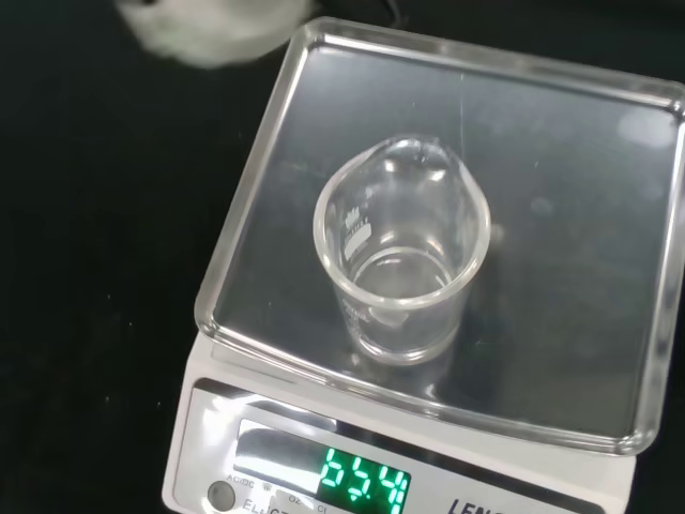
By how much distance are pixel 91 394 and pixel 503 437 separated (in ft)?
0.69

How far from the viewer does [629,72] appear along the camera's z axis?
37.1 centimetres

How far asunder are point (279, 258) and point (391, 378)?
0.223 ft

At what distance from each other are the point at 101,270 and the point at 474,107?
21.7 cm

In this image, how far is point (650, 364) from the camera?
0.24 metres

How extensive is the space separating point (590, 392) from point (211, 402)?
0.15 metres

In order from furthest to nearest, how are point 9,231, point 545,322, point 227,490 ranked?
point 9,231, point 227,490, point 545,322

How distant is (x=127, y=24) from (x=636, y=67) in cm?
30.5

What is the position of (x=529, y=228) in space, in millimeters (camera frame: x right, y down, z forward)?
(76, -12, 270)

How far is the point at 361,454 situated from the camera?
274mm

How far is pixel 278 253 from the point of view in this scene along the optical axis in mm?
275

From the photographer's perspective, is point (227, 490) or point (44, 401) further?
point (44, 401)

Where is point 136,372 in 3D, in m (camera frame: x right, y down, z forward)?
(-0.109, 0.059, 0.342)

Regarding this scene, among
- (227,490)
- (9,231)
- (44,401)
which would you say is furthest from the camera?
(9,231)

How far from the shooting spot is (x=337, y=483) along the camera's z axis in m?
0.28

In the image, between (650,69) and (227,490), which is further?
(650,69)

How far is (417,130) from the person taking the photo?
0.29 metres

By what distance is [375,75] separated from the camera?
29.4cm

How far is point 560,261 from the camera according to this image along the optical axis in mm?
264

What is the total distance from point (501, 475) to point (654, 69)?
0.813ft

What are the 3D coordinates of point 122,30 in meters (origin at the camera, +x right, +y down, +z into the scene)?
(-0.139, -0.142, 0.412)

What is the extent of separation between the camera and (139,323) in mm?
350
